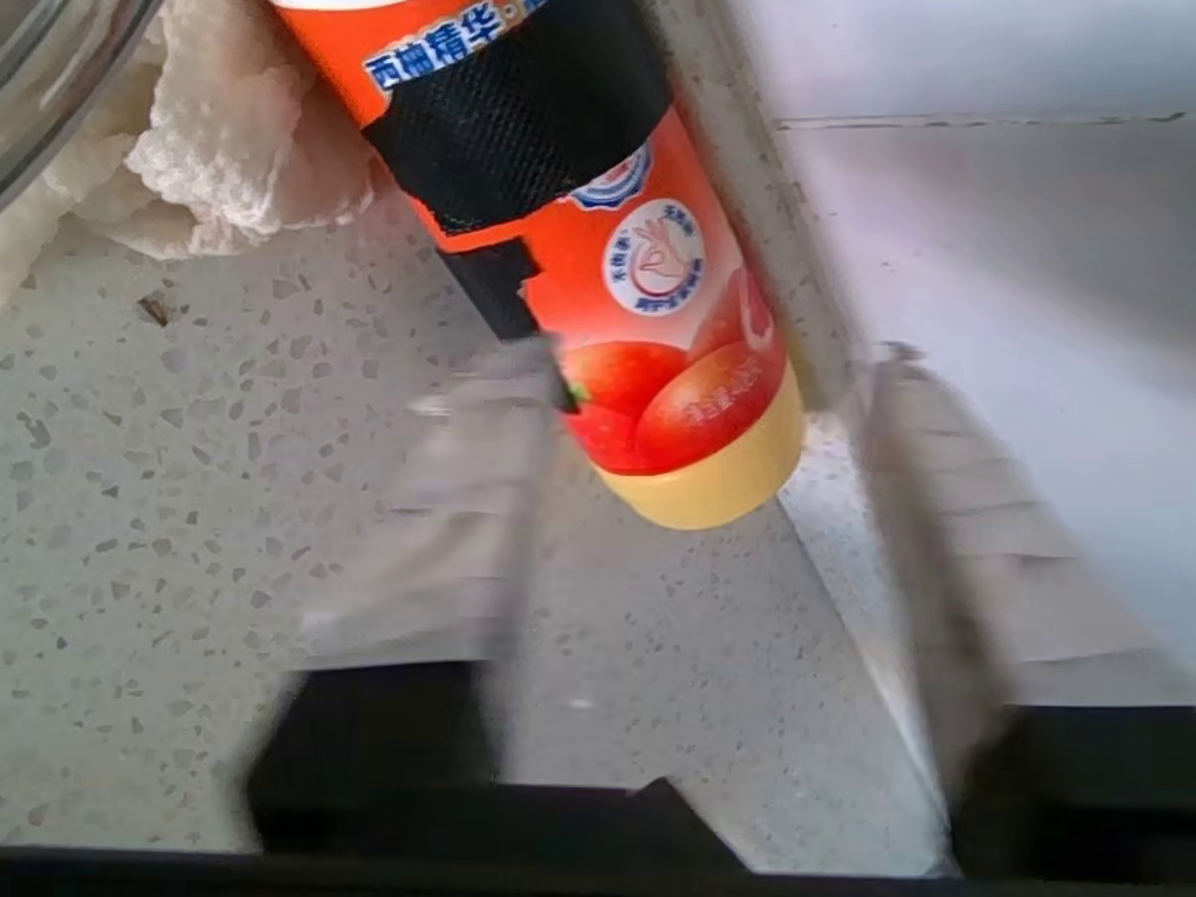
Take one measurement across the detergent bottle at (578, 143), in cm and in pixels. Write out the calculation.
Physical size ≈ 5.2 cm
Opposite edges: (434, 242), (671, 80)
Apparent size = sqrt((671 - 434)^2 + (242 - 80)^2) = 287 px
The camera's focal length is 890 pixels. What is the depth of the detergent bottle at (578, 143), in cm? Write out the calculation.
Distance from the camera = focal length * physical size / apparent size = 890 * 5.2 / 287 = 16.1 cm
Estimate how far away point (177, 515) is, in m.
0.171
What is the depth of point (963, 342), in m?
0.202
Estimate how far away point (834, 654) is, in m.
0.345
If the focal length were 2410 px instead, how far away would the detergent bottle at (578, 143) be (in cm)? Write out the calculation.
Distance from the camera = focal length * physical size / apparent size = 2410 * 5.2 / 287 = 43.7 cm
